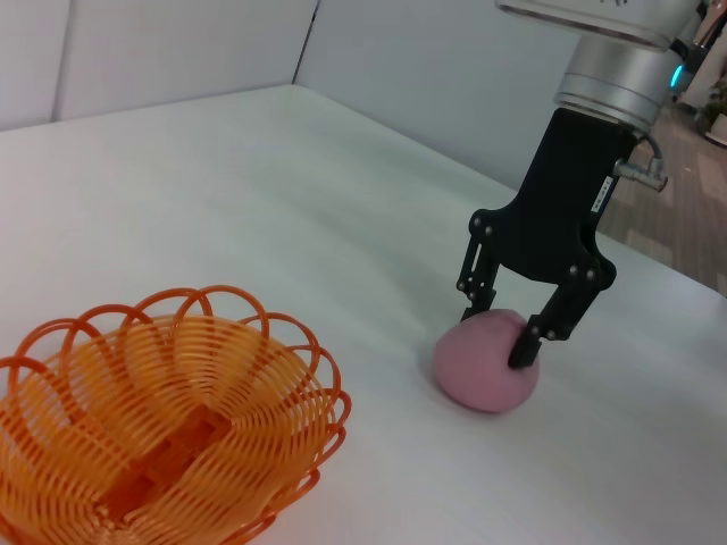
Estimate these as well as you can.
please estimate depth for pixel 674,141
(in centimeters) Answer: 555.1 cm
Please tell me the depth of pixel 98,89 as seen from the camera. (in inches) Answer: 22.5 in
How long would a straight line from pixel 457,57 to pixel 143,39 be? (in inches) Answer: 14.7 in
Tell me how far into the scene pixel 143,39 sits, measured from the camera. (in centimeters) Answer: 58.8 cm
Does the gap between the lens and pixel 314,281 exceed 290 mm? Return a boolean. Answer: True
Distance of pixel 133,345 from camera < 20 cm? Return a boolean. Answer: False
